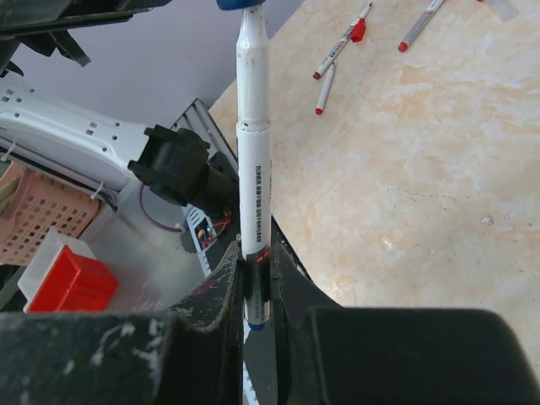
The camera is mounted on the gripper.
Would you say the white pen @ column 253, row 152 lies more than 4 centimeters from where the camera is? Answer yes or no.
yes

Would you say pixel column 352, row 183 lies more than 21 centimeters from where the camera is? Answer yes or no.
yes

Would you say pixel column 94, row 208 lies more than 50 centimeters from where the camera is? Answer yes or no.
yes

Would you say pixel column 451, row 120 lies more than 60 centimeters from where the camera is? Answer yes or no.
no

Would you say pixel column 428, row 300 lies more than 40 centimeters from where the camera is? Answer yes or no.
no

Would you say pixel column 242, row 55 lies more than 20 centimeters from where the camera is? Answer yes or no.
no

